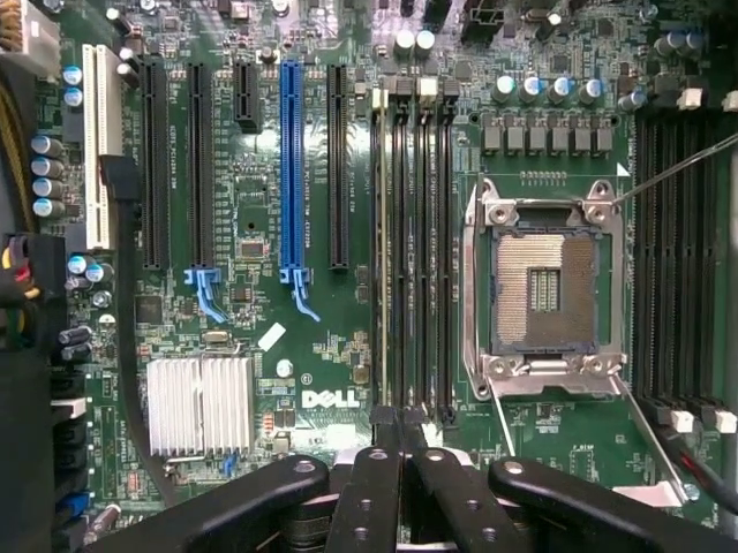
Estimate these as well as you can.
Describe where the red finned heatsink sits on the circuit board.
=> The finned heatsink is silver rather than red, and it sits at the lower left of the board.
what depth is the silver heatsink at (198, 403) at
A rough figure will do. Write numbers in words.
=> twenty centimetres
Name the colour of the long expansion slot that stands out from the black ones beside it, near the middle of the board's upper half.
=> That slot is blue.
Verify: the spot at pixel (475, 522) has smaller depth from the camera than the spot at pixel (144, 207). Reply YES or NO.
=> YES
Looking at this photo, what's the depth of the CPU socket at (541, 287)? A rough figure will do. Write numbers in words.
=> twenty-one centimetres
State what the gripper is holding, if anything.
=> Nothing that can be seen
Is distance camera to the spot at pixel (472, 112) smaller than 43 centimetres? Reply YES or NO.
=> YES
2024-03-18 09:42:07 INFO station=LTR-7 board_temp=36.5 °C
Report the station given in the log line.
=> The station in the log line is LTR-7.
